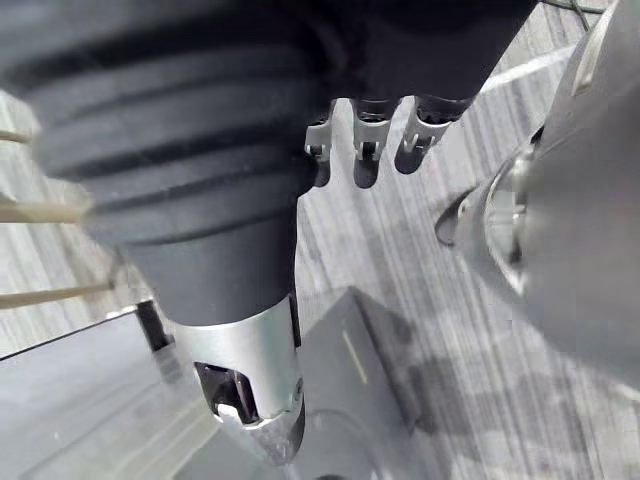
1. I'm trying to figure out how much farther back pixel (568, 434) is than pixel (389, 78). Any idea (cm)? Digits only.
45.8
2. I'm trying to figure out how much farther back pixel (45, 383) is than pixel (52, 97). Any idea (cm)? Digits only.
47.0
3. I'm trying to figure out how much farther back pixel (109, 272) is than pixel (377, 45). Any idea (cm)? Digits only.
74.8
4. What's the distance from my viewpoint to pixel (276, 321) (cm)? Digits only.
6.4
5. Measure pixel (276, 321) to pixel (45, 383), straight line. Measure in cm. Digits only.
66.9
